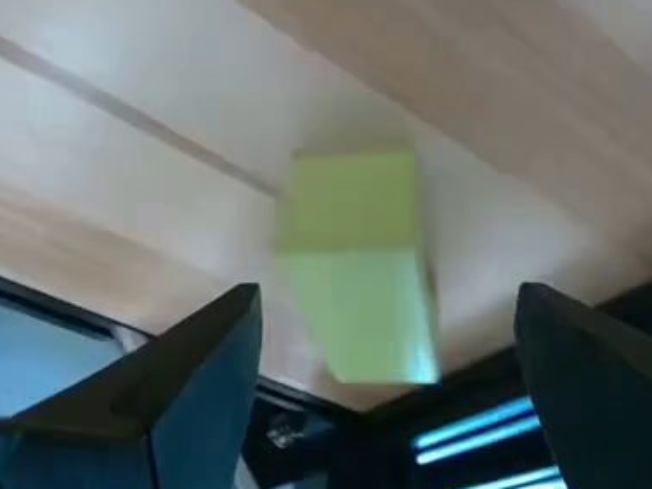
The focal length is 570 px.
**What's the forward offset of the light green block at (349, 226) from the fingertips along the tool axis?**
1.8 centimeters

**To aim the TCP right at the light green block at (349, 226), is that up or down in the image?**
Up

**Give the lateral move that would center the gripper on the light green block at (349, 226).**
0.8 centimeters to the left

